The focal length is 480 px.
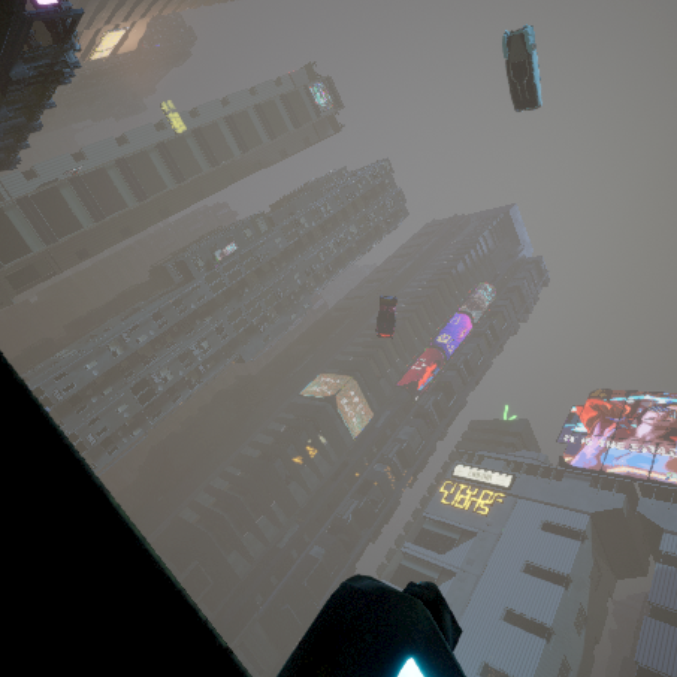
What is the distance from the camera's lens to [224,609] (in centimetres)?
6317

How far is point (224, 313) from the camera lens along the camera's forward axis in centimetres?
6468

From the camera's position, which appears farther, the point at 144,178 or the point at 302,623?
the point at 302,623

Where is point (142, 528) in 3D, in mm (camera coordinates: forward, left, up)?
(65932, 26138, -24839)

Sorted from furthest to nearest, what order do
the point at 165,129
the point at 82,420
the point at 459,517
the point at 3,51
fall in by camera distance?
the point at 459,517
the point at 165,129
the point at 82,420
the point at 3,51

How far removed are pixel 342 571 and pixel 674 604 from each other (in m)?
38.0

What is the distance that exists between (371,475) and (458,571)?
18.6 m

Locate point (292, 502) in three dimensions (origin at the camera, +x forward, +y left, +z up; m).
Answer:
(71.38, 6.80, -23.23)

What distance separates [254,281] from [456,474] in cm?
4216

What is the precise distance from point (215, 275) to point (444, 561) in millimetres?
47099

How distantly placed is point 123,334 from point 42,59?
40.3m

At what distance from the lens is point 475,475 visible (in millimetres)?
73432

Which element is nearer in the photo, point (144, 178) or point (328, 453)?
point (144, 178)

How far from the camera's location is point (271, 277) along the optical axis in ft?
229

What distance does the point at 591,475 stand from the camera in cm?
6491

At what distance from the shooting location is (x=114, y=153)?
192 ft

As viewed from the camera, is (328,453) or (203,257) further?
(328,453)

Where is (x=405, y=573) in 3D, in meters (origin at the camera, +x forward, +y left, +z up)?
(66.41, -8.69, -30.37)

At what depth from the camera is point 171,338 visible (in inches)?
2350

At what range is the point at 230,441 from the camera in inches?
2957

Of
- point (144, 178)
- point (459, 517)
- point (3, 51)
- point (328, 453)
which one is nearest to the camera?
point (3, 51)

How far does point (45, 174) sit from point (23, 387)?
65305 millimetres

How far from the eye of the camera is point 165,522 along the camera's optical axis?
2662 inches
